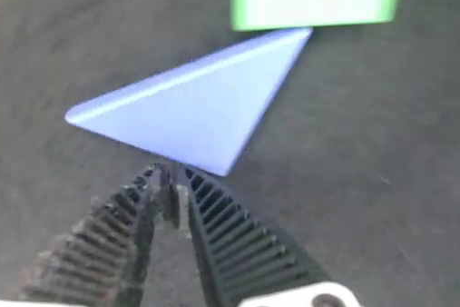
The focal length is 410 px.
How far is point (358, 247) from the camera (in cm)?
14.6
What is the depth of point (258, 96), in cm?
11.2
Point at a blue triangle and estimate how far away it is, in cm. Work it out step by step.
Location: (190, 117)
Opposite edges: (184, 64), (226, 175)
Size in pixels = √((226 − 184)² + (175 − 64)²) = 119 px
Actual size ≈ 3.5 cm
Depth = focal length × actual size ÷ size in pixels = 410 × 3.5 ÷ 119 = 12.1 cm
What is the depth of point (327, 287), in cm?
7.7
